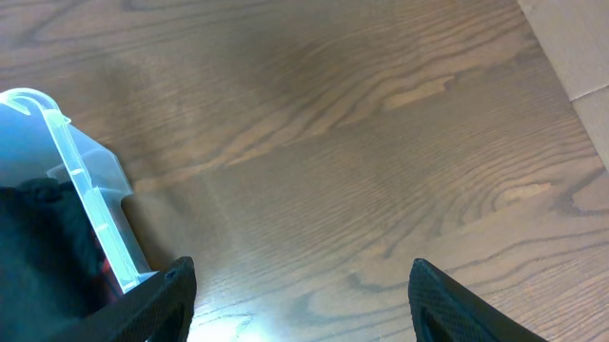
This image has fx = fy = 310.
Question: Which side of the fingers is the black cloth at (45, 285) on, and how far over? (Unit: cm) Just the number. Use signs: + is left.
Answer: 21.8

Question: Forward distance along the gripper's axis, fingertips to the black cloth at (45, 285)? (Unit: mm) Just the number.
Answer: 122

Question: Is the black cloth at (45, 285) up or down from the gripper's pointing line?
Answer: down

